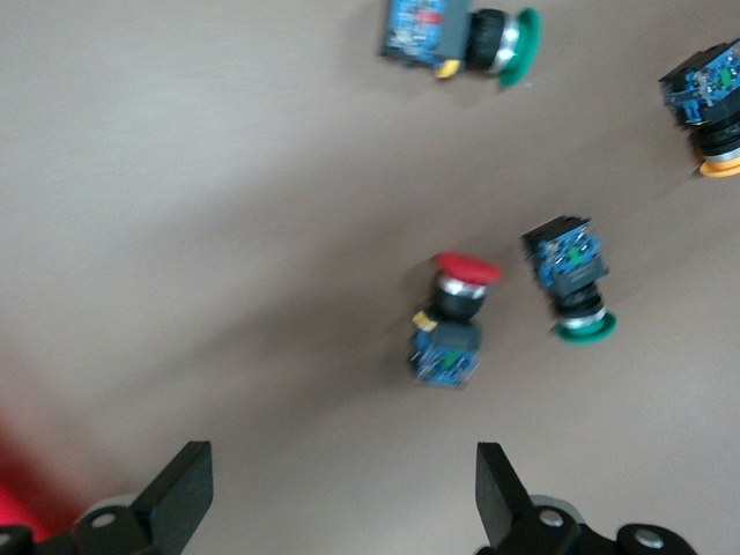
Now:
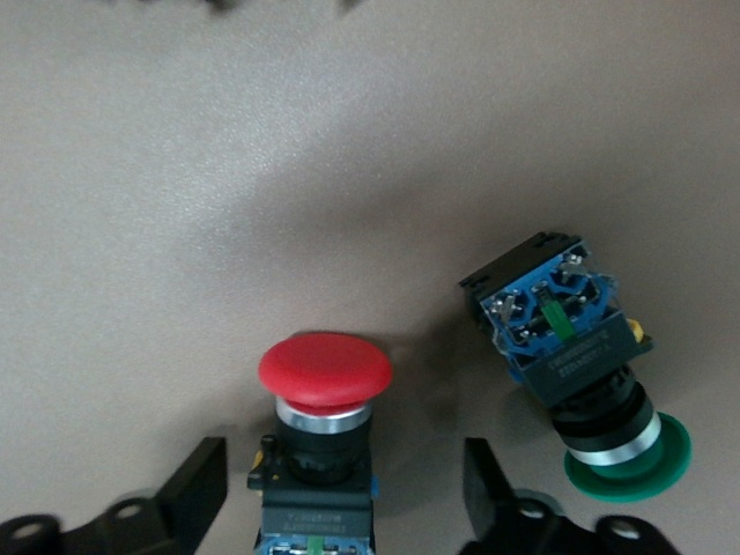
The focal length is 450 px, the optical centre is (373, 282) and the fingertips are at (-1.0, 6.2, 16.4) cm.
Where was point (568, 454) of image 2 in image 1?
[557, 325]
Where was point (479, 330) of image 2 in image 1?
[527, 261]
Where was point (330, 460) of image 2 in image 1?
[461, 312]
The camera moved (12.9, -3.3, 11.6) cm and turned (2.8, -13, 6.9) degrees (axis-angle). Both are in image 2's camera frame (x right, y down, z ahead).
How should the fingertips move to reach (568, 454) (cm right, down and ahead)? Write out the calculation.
Same point in image 1: (557, 325)
Lens distortion: small
With the camera's turn undone = (557, 325) rotated by (-2.8, 13, -6.9) degrees = (698, 322)
Parallax in y = 322 - 454 = -132 px
Pixels from centre = 322 - 282 = 40 px
Depth = (focal length * move down - pixels from centre * move ahead) / parallax = (450 * (-3.3) - 40 * 11.6) / (-132) = (-1485 - 464) / (-132) = -1949 / (-132) = 14.8 cm
Right of the camera = (x - centre x) * depth / focal length = (568 - 373) * 14.8 / 450 = 6.4 cm
Down from the camera = (y - centre y) * depth / focal length = (454 - 282) * 14.8 / 450 = 5.7 cm
From the fingertips = (right, down, depth) - fingertips = (6.4, 5.7, 14.8) - (-1.0, 6.2, 16.4) = (7.4, -0.5, -1.6) cm
Between the fingers? no
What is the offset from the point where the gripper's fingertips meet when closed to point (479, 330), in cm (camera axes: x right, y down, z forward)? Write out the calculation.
Same point in image 1: (527, 261)
Lens distortion: small
With the camera's turn undone = (527, 261) rotated by (-2.8, 13, -6.9) degrees = (649, 255)
Parallax in x = 649 - 479 = 170 px
Pixels from centre = 649 - 373 = 276 px
Depth = (focal length * move right - pixels from centre * move ahead) / parallax = (450 * 12.9 - 276 * 11.6) / 170 = (5805 - 3201.6) / 170 = 2603.4 / 170 = 15.3 cm
Right of the camera = (x - centre x) * depth / focal length = (479 - 373) * 15.3 / 450 = 3.6 cm
Down from the camera = (y - centre y) * depth / focal length = (330 - 282) * 15.3 / 450 = 1.6 cm
From the fingertips = (right, down, depth) - fingertips = (3.6, 1.6, 15.3) - (-1.0, 6.2, 16.4) = (4.6, -4.6, -1.1) cm
Between the fingers? no
